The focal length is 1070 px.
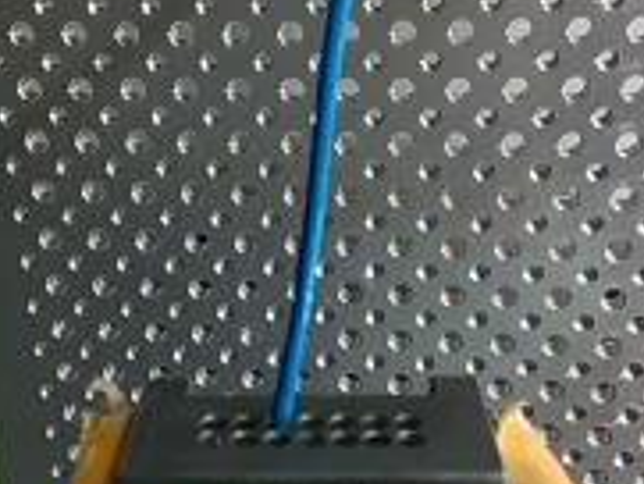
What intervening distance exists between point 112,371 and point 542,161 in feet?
0.639

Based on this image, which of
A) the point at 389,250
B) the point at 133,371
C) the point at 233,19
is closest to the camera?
the point at 233,19

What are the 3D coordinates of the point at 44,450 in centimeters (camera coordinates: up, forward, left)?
(-9.1, 46.3, 12.2)

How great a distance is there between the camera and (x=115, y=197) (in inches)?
16.39

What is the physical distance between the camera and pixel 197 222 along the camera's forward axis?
416 millimetres

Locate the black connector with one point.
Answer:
[311, 446]

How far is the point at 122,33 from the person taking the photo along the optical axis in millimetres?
395

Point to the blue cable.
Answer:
[329, 154]

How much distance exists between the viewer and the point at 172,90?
398mm

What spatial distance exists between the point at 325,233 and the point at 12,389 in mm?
156

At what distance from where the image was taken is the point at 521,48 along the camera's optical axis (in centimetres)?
37.9

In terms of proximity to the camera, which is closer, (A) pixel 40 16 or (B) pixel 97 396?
(A) pixel 40 16

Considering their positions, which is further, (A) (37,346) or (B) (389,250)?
(A) (37,346)

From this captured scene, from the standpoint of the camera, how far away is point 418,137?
0.394 meters

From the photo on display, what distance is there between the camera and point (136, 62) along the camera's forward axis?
39.6 cm

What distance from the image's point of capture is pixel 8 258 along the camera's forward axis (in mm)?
431

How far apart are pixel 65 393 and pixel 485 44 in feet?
0.736

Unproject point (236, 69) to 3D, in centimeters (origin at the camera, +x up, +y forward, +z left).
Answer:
(6.3, 39.3, 3.1)

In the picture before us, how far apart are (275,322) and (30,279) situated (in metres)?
0.102
